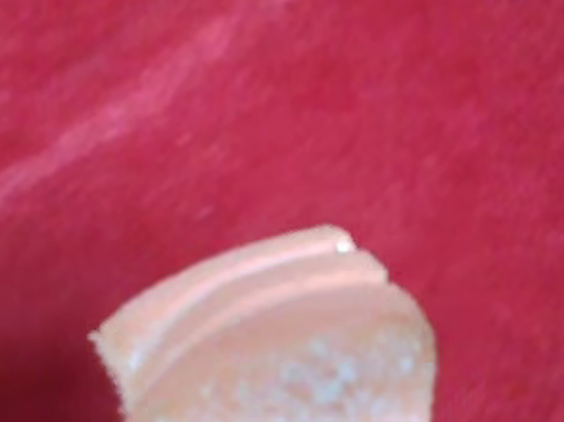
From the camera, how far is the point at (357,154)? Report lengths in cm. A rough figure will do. 27 centimetres
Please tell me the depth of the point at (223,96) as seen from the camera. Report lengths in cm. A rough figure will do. 25 centimetres
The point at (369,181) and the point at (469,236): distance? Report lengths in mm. 30 millimetres
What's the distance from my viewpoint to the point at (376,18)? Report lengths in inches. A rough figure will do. 10 inches
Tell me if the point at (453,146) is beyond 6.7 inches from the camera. yes
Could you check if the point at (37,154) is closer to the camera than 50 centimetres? yes
